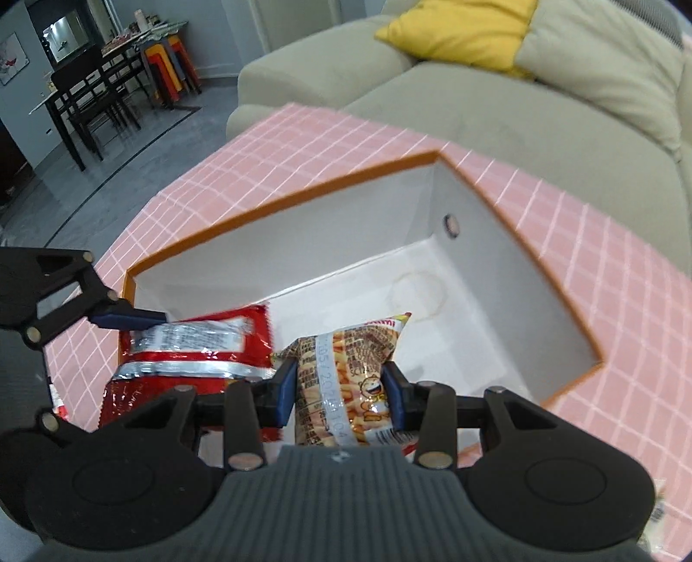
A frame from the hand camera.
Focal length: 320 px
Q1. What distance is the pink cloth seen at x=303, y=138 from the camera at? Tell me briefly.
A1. Maybe 495 mm.

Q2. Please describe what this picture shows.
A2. A black gripper is positioned around a snack packet at an open box containing another packet, on a surface with a pink checked covering, with a sofa and a dining area in the background.

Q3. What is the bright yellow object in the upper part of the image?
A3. A cushion.

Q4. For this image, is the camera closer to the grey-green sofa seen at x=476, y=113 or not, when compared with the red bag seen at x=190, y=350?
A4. No.

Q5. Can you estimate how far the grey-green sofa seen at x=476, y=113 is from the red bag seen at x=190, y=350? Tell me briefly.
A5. Best guess: 566 mm.

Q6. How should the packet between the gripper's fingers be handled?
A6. It should be held gently but securely, so that its contents are not crushed and the packaging does not burst.

